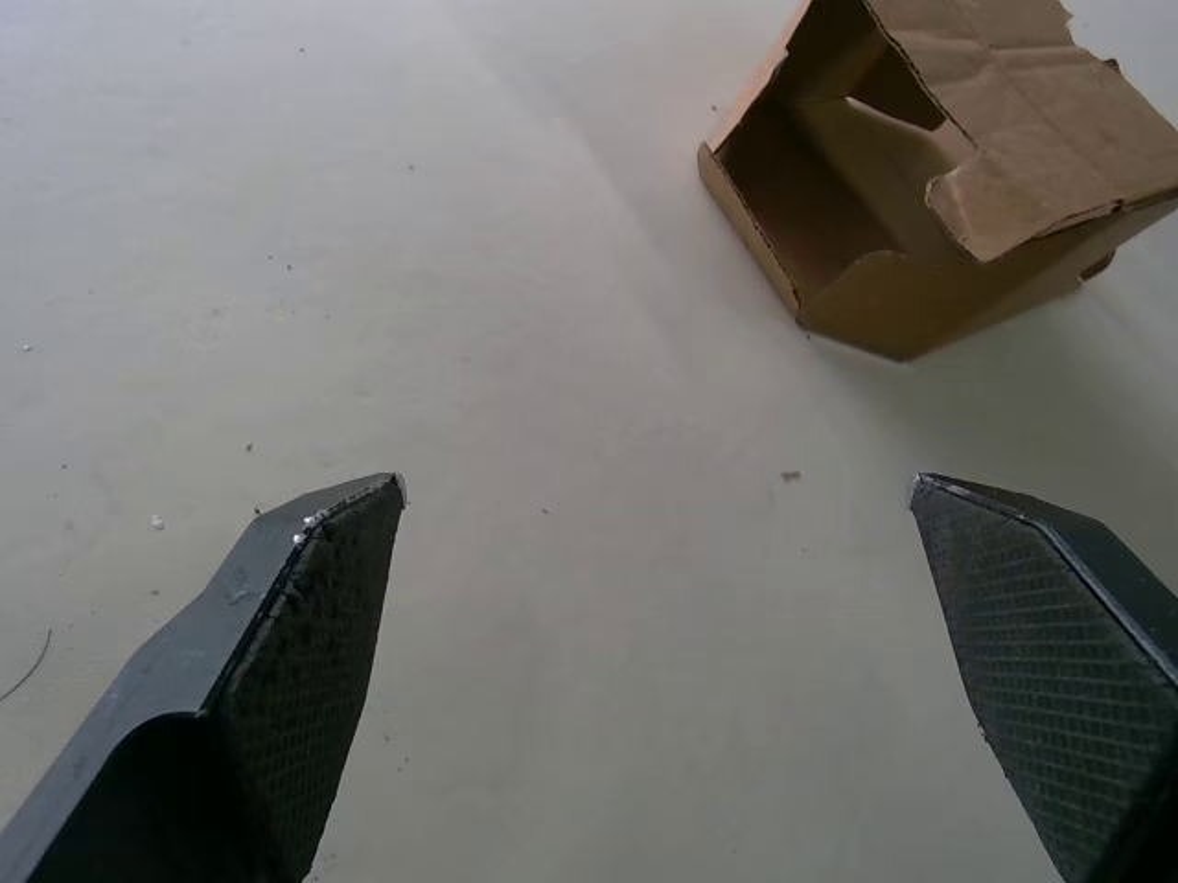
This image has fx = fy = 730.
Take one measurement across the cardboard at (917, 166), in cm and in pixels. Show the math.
Physical span: about 9.8 cm
Edges: (776, 286), (1070, 38)
Apparent span = sqrt((1070 - 776)^2 + (286 - 38)^2) = 385 px
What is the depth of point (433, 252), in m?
0.166
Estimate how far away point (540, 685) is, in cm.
12.4
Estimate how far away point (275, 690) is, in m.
0.063
